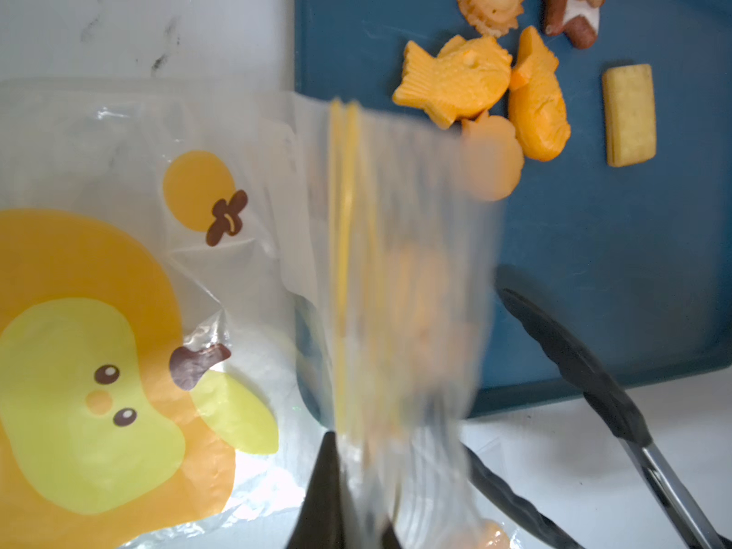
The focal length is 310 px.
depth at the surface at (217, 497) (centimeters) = 13
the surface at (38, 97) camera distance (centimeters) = 10
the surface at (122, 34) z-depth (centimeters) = 11
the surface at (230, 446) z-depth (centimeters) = 13
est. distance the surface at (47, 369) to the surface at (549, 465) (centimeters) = 28
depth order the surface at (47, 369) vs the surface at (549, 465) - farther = surface at (549, 465)
